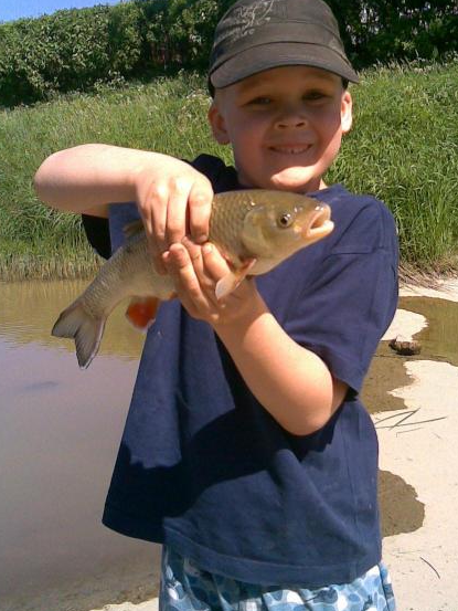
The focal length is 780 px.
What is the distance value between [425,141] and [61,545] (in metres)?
6.27

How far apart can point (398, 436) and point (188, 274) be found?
2.95 m

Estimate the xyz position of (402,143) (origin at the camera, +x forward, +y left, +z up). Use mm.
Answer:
(8321, -1869, 1749)

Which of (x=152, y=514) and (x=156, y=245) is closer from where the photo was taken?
(x=156, y=245)

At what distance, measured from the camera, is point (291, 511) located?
1537 millimetres

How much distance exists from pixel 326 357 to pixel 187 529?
479mm

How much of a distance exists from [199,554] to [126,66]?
2089 centimetres

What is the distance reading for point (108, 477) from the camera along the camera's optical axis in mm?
3871

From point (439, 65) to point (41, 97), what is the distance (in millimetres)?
14185

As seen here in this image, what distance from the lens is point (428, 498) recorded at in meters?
3.38

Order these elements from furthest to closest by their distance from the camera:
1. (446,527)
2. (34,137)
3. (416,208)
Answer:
(34,137) > (416,208) > (446,527)

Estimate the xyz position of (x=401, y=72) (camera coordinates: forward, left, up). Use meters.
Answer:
(11.52, -2.59, 3.50)

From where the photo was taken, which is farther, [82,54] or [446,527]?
[82,54]

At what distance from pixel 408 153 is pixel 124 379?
4.39 metres

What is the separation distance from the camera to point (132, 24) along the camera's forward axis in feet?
67.7

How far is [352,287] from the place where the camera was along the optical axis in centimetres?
151

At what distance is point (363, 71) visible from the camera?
13425mm

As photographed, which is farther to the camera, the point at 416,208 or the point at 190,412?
the point at 416,208

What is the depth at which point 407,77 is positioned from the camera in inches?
425

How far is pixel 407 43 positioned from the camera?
14349mm

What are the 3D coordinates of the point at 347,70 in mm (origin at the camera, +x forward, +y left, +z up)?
(1644, -253, 503)

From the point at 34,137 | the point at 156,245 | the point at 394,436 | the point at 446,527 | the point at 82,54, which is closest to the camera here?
the point at 156,245

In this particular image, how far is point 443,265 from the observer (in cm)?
711
